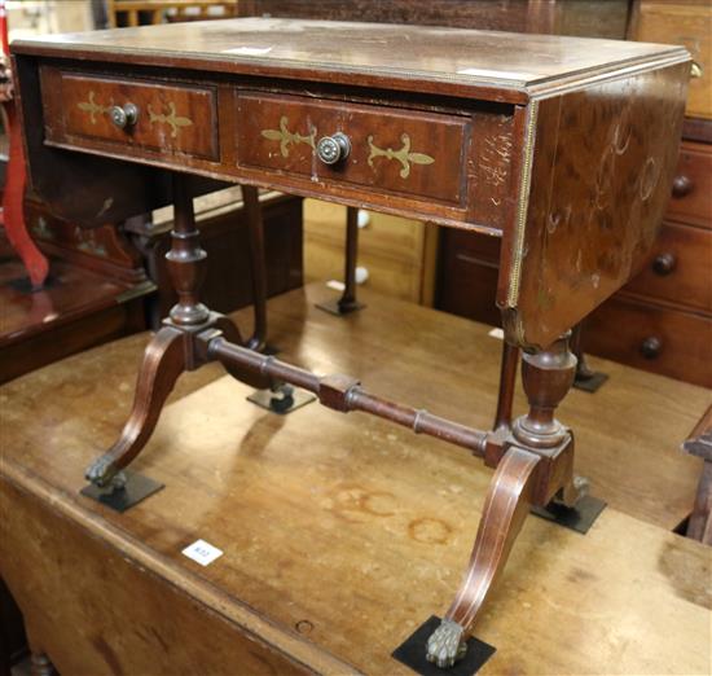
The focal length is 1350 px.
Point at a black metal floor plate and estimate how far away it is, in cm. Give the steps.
Location: (126, 492)
Endpoints: (83, 495), (165, 484)
Size in pixels = √((165 − 83)² + (495 − 484)²) = 83 px
Physical size ≈ 11.7 cm
Distance from the camera = focal length × physical size / size in pixels = 1350 × 11.7 / 83 = 190.3 cm
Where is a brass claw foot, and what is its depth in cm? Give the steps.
Location: (447, 644)
Endpoints: (439, 666), (453, 620)
Size in pixels = √((453 − 439)² + (666 − 620)²) = 48 px
Physical size ≈ 5.6 cm
Distance from the camera = focal length × physical size / size in pixels = 1350 × 5.6 / 48 = 157.5 cm
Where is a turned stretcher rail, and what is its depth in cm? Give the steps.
Location: (350, 396)
Endpoints: (210, 345), (484, 446)
Size in pixels = √((484 − 210)² + (446 − 345)²) = 292 px
Physical size ≈ 39.8 cm
Distance from the camera = focal length × physical size / size in pixels = 1350 × 39.8 / 292 = 184.0 cm
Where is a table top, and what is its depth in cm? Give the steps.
Location: (365, 49)
Endpoints: (13, 44), (681, 60)
Size in pixels = √((681 − 13)² + (60 − 44)²) = 668 px
Physical size ≈ 80.1 cm
Distance from the camera = focal length × physical size / size in pixels = 1350 × 80.1 / 668 = 161.9 cm
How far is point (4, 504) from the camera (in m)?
2.002
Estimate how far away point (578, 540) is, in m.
1.829
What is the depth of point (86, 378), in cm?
225.8
